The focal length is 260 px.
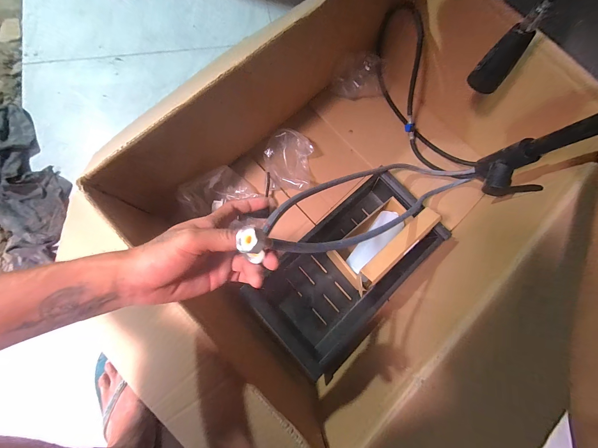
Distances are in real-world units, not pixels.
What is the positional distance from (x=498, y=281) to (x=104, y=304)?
1.478 ft

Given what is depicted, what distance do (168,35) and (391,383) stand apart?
0.885 metres

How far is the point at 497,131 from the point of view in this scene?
56.2 centimetres

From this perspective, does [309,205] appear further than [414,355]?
Yes

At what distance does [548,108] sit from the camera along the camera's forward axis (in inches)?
18.69

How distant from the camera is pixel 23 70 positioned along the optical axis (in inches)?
23.95

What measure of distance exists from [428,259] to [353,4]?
55.6cm

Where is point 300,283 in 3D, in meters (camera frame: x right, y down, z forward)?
(0.003, 0.124, 0.536)

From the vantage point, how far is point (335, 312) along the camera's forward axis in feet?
1.717

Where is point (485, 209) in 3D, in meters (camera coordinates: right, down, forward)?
(0.387, -0.031, 0.531)

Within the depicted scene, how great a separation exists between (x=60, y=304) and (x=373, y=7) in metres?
0.700

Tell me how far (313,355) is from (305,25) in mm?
681

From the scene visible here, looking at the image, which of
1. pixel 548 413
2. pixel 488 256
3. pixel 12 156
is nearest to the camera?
pixel 548 413

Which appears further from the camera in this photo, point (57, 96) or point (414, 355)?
point (57, 96)

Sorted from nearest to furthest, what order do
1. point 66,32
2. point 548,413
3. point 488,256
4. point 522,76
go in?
point 548,413 → point 488,256 → point 522,76 → point 66,32

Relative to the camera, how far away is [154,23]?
0.656 m

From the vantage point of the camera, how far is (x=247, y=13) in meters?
0.677

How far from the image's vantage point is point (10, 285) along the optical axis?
0.605ft

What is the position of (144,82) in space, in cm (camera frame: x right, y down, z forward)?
(-37.7, -34.4, 62.2)

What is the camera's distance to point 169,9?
66.8cm

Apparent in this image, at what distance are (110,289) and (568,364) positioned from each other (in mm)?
427

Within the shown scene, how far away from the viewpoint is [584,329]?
0.808 ft

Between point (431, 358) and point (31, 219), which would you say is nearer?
point (431, 358)
